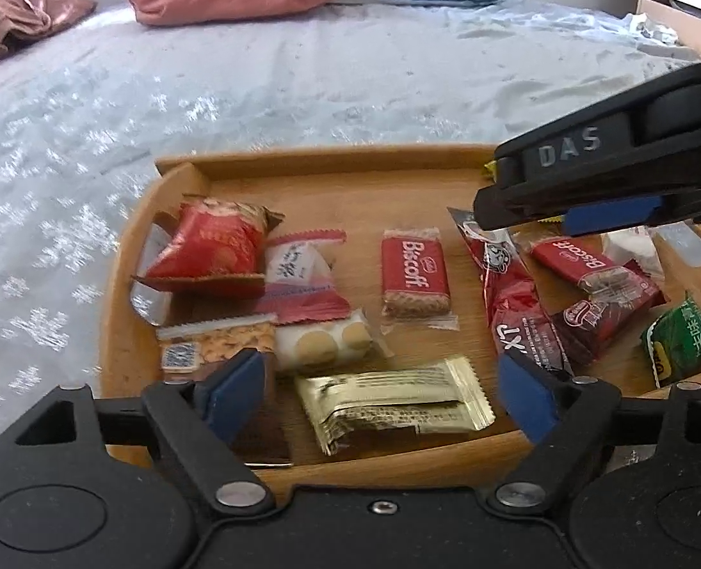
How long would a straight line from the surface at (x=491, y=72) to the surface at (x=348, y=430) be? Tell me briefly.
About 59.1 cm, straight-line.

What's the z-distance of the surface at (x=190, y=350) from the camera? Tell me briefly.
The camera is 19.7 cm from the surface at (x=190, y=350).

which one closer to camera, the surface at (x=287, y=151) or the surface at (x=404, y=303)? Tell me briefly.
The surface at (x=404, y=303) is closest.

